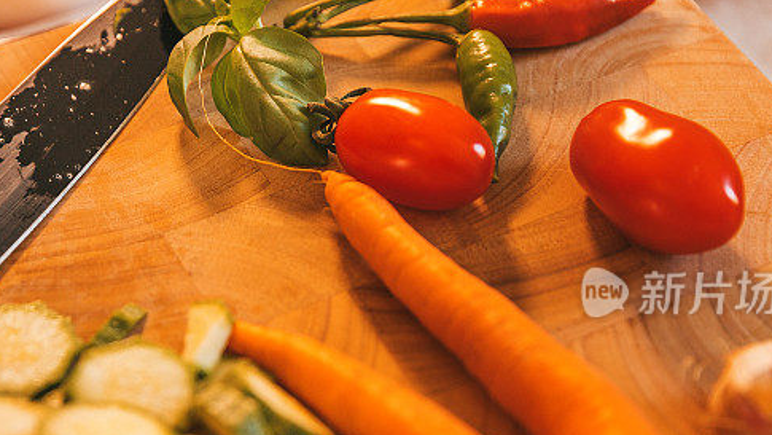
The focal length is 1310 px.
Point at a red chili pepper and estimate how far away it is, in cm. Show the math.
Location: (518, 18)
Edge pixels: (308, 34), (655, 2)
Size in the image = sqrt((655 - 308)**2 + (34 - 2)**2) = 348 px
Actual size ~ 10.7 cm
Depth = focal length * actual size / size in the image = 1310 * 10.7 / 348 = 40.3 cm
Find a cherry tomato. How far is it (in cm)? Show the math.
Location: (659, 177)
Edge pixels: (578, 125), (737, 230)
Size in the image = sqrt((737 - 578)**2 + (230 - 125)**2) = 191 px
Actual size ~ 5.1 cm
Depth = focal length * actual size / size in the image = 1310 * 5.1 / 191 = 35.0 cm
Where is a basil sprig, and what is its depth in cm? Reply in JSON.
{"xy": [237, 40], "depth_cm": 38.4}
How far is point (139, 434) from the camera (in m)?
0.30
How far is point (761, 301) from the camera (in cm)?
34.7
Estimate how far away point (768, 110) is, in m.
0.39
